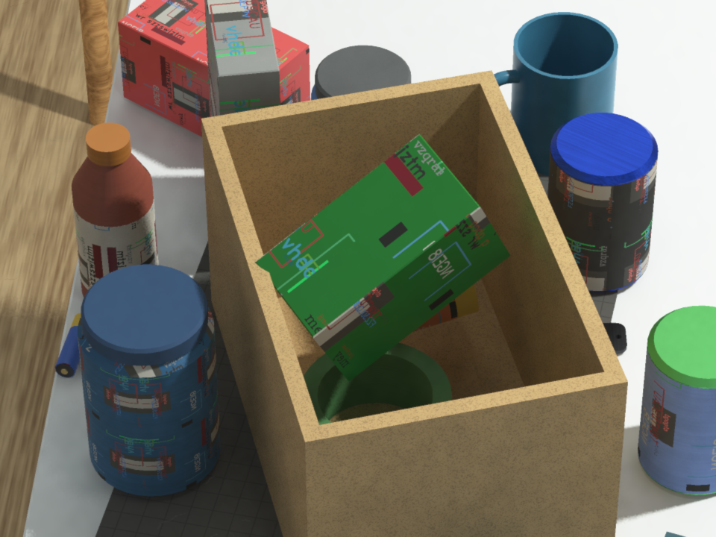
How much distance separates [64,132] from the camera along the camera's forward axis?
3.117 meters

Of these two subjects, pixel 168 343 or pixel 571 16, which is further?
pixel 571 16

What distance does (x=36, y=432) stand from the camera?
280.5cm

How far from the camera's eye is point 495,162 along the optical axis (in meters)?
1.966

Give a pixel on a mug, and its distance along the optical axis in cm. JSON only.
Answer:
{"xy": [559, 77], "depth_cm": 209.1}

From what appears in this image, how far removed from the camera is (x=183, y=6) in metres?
2.182

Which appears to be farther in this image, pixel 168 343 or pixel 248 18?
pixel 248 18

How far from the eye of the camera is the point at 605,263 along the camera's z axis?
204.3cm

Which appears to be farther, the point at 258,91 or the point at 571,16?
the point at 571,16

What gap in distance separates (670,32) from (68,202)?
37.03 inches

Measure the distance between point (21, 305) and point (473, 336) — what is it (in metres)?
0.989

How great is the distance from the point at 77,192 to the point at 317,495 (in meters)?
0.339

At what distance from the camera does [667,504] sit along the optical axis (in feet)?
6.325

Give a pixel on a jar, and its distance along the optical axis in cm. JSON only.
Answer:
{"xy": [149, 380], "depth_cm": 184.8}

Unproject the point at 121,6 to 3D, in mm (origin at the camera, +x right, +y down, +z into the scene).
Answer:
(-264, -292, 3269)

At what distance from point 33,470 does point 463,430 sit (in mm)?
1076

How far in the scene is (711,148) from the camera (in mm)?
2180

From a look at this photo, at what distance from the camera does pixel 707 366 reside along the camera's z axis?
6.120 ft

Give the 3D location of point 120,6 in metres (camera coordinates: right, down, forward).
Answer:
(-0.264, -0.292, 3.269)
